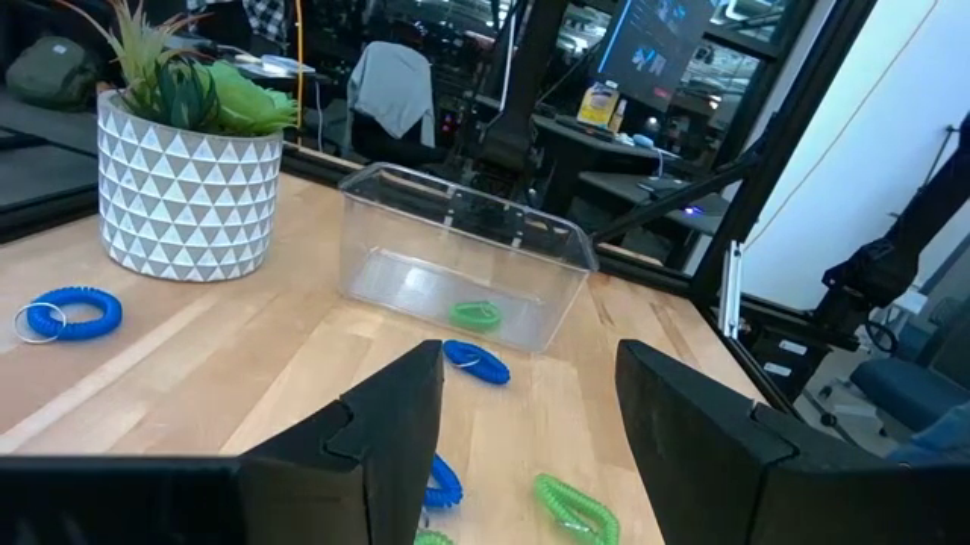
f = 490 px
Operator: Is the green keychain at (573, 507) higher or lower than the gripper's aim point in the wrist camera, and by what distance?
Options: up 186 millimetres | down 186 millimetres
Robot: down 186 millimetres
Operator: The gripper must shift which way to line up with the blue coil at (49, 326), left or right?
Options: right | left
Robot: left
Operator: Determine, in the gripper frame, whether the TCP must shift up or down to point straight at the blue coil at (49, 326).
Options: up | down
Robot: down
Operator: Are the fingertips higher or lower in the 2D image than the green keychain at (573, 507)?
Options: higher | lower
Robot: higher
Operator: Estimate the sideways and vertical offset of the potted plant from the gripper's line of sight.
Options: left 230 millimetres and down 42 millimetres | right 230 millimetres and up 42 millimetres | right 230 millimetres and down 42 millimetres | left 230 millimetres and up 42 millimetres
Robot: left 230 millimetres and up 42 millimetres
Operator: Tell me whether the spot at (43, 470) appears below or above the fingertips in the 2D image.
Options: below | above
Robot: below
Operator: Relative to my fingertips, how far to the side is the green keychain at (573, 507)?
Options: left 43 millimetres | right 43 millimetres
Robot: right 43 millimetres
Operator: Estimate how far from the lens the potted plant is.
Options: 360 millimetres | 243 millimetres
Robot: 360 millimetres
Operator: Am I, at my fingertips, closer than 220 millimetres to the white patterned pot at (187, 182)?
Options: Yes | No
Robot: No
